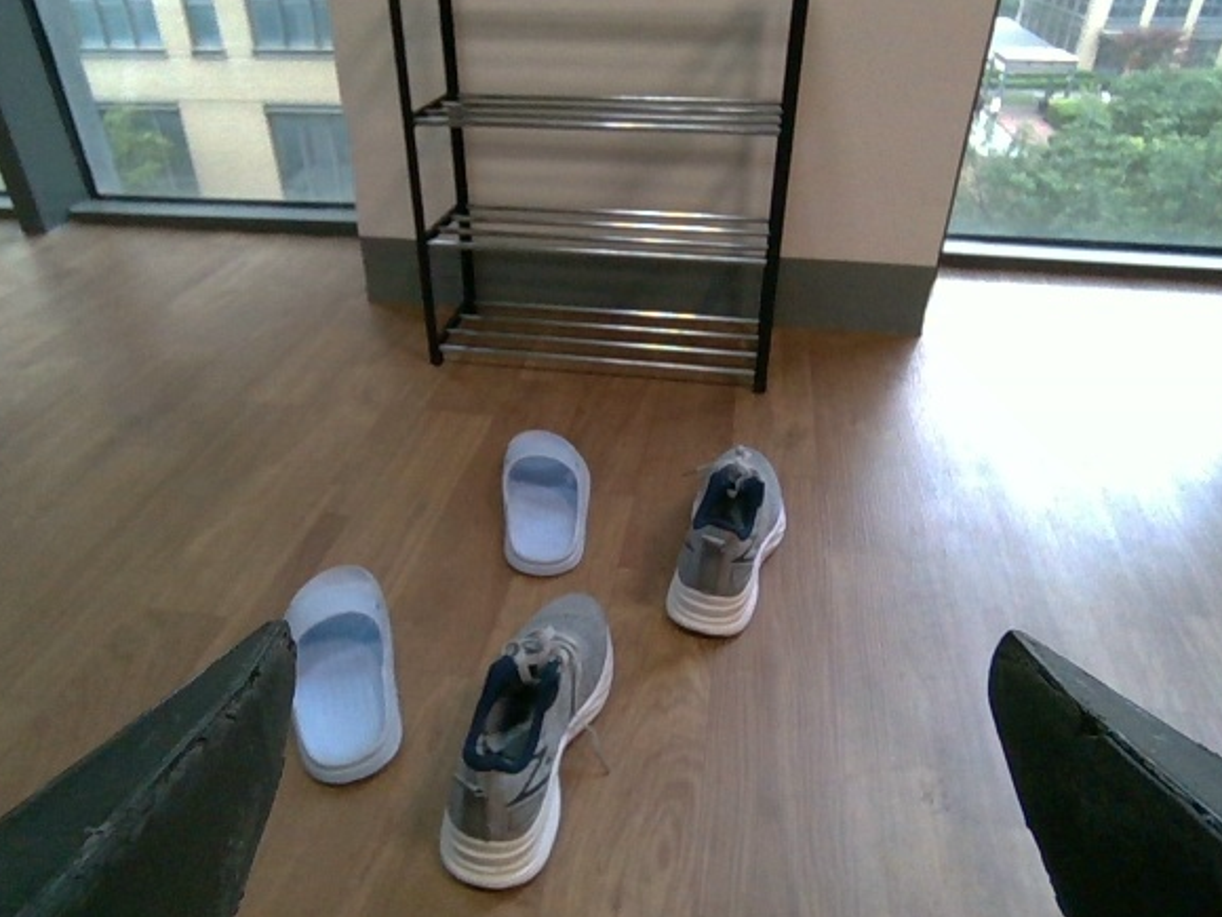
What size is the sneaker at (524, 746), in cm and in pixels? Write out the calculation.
True size ~ 26.7 cm
Endpoints: (474, 883), (580, 594)
Apparent size = sqrt((580 - 474)**2 + (883 - 594)**2) = 308 px
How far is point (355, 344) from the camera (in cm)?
140.3
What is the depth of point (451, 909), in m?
0.624
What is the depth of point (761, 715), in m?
0.758
